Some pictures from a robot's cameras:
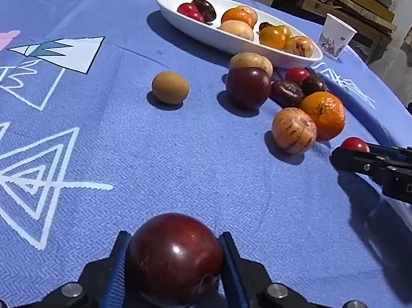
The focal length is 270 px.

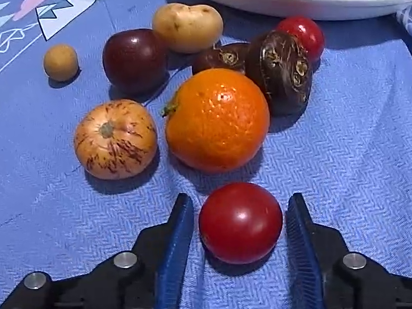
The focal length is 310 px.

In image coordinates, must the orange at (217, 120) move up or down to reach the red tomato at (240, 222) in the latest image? Down.
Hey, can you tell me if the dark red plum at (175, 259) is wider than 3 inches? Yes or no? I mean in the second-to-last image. No.
